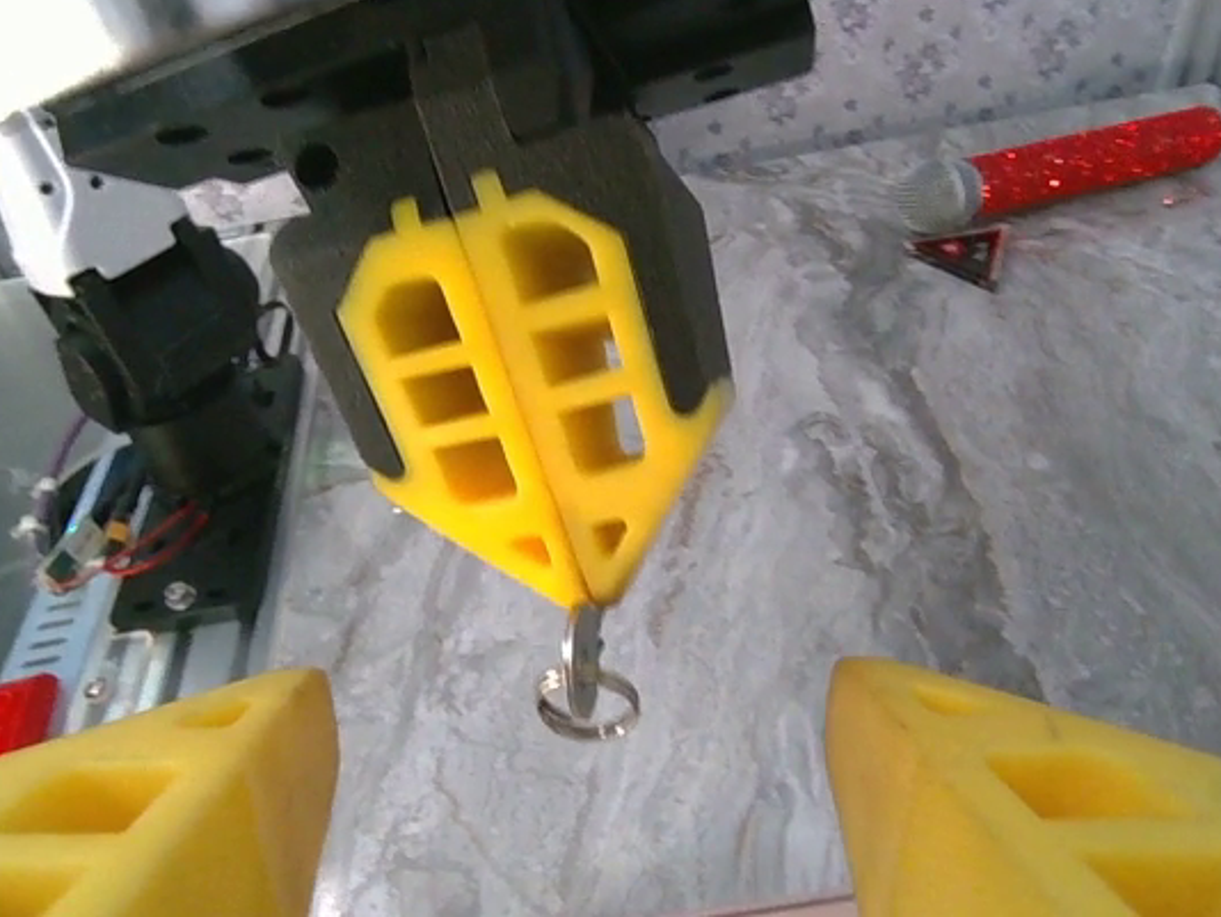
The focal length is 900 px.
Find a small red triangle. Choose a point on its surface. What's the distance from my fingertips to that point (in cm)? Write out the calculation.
Where the fingertips would meet: at (582, 707), depth: about 9.3 cm
Small red triangle: at (970, 252), depth: about 55.7 cm
Forward = object depth - fingertip depth = 55.7 - 9.3 = 46.4 cm
Right of the fingertips: about 24.8 cm
Down from the fingertips: about -10.8 cm
Distance = sqrt(forward^2 + right^2 + down^2) = sqrt(46.4^2 + 24.8^2 + (-10.8)^2) = 53.7 cm
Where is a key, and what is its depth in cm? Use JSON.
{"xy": [579, 639], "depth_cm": 12.3}
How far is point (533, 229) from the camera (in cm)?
11.2
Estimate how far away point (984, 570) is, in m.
0.380
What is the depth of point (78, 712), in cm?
38.7
